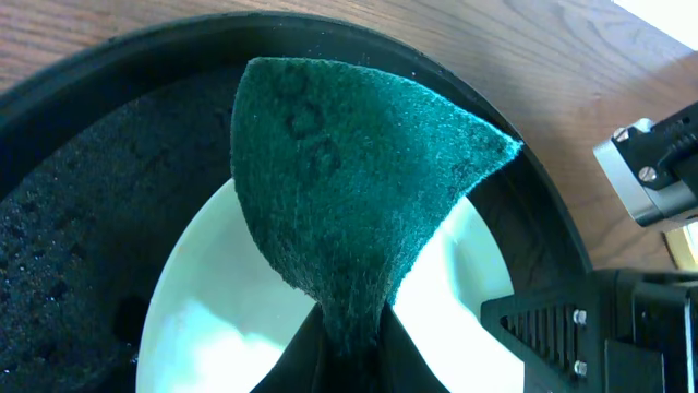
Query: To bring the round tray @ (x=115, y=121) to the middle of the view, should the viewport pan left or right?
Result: left
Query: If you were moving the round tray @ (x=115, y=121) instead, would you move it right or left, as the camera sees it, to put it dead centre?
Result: right
